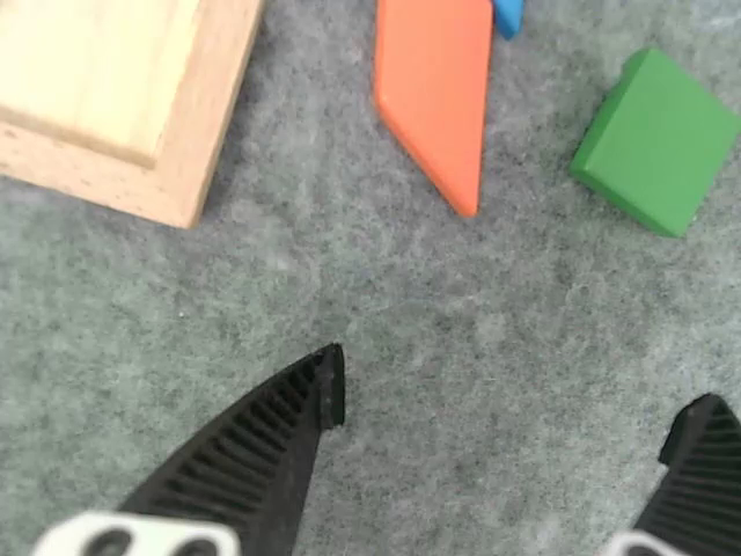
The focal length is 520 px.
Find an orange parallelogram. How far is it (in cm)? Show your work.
Position in the image: (439, 81)
Endpoints: (377, 105), (486, 108)
Apparent size = √((486 − 377)² + (108 − 105)²) = 109 px
True size ≈ 2.6 cm
Depth = focal length × true size / apparent size = 520 × 2.6 / 109 = 12.4 cm
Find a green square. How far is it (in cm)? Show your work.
Position in the image: (660, 139)
Endpoints: (619, 208), (694, 80)
Apparent size = √((694 − 619)² + (208 − 80)²) = 148 px
True size ≈ 3.6 cm
Depth = focal length × true size / apparent size = 520 × 3.6 / 148 = 12.6 cm
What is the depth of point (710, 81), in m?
0.146
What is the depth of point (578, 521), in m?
0.154
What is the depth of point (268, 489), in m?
0.086
